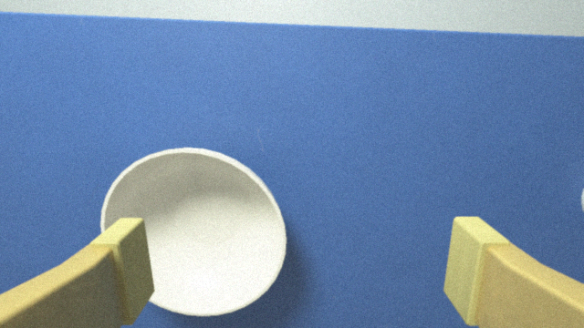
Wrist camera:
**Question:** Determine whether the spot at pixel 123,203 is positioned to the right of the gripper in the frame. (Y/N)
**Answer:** N

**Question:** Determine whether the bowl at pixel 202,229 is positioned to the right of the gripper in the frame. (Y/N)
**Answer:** N

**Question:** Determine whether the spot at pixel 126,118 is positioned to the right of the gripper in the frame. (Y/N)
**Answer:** N

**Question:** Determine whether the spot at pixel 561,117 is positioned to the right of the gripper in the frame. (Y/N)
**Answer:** Y

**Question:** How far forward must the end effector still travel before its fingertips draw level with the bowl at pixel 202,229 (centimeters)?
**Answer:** approx. 22.2cm

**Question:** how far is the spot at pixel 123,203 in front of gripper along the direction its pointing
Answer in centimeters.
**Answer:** approx. 19.5cm

